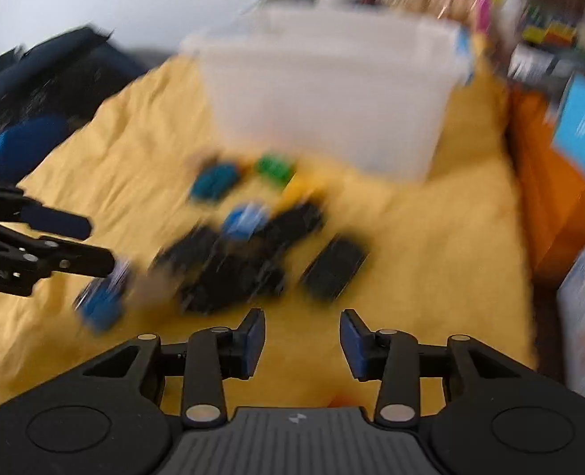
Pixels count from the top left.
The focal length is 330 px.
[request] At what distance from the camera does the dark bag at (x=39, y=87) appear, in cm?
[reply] About 47cm.
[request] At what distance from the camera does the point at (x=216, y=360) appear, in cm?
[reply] About 8cm.
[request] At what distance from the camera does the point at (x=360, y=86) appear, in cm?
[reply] About 24cm.
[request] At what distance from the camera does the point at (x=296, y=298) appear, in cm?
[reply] About 23cm.
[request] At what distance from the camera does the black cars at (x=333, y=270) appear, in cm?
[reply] About 23cm.
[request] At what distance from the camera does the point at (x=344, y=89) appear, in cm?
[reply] About 25cm.
